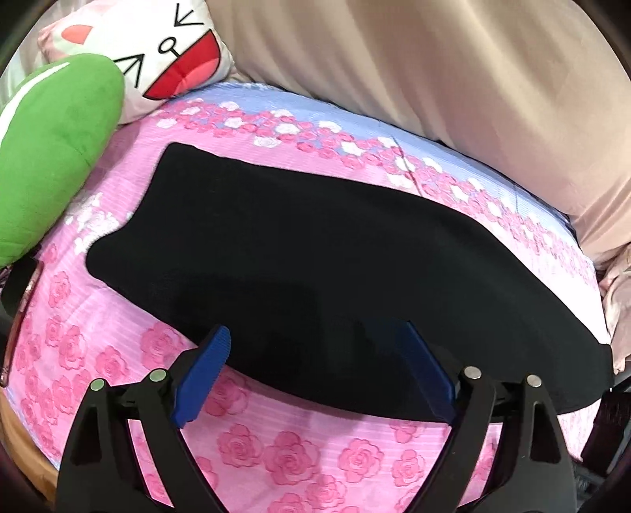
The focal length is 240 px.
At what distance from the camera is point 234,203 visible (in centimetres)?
20.6

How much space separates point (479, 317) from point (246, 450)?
24.8cm

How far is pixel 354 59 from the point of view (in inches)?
12.71

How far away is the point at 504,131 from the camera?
0.964 ft

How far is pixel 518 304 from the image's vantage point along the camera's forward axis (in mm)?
228

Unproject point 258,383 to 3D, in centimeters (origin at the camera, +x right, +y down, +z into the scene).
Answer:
(-4.0, 9.0, 15.1)

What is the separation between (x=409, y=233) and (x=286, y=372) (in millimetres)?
183

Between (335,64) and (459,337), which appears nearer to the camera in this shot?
(459,337)

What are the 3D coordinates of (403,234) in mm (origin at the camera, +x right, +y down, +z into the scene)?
(93, -23, 241)

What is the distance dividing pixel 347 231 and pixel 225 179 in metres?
0.128

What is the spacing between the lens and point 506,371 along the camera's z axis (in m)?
0.179

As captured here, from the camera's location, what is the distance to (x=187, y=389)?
66 mm

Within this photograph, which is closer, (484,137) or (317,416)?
(317,416)

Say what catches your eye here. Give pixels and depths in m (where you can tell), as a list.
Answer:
- black pants [316,276]: 0.192 m
- pink rose-print sheet [276,446]: 0.127 m
- white cartoon-face pillow [158,51]
- green plush cushion [51,158]

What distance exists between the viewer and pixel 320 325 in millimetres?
172

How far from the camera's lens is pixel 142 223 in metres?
0.179

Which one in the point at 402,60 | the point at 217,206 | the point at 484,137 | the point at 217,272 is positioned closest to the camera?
the point at 217,272

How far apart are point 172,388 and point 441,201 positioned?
37.2 cm
